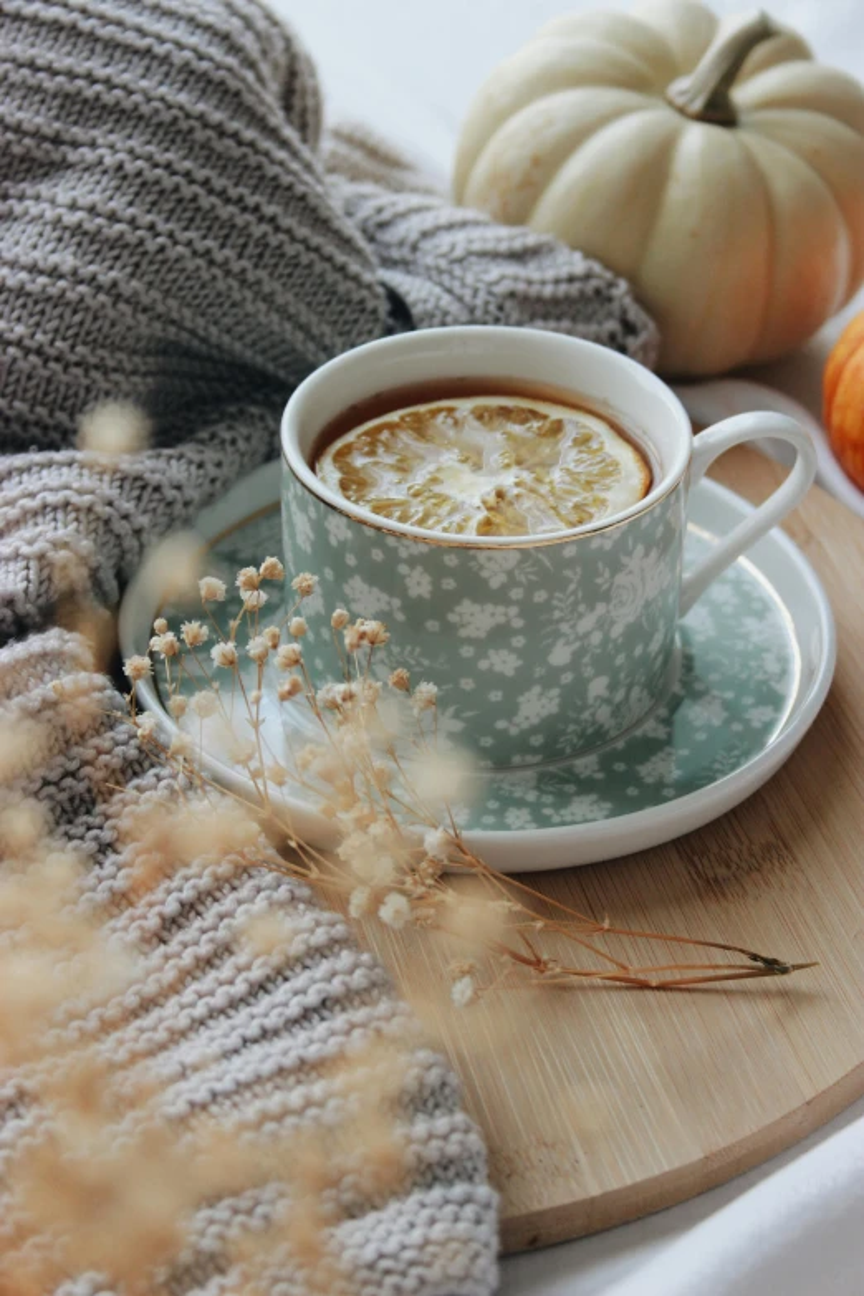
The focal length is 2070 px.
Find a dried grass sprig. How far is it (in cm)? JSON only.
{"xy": [389, 796], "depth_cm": 41.0}
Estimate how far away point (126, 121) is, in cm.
49.0
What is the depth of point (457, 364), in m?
0.482
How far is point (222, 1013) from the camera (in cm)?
39.2
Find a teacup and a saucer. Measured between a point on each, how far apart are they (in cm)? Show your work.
Teacup: at (520, 595), depth ≈ 42.4 cm
Saucer: at (623, 777), depth ≈ 44.8 cm
Gap in the image plane ≈ 4.5 cm
Depth gap = 44.8 - 42.4 = 2.4 cm
Straight-line distance = sqrt(gap in the image plane^2 + depth gap^2) = sqrt(4.5^2 + 2.4^2) = 5.1 cm
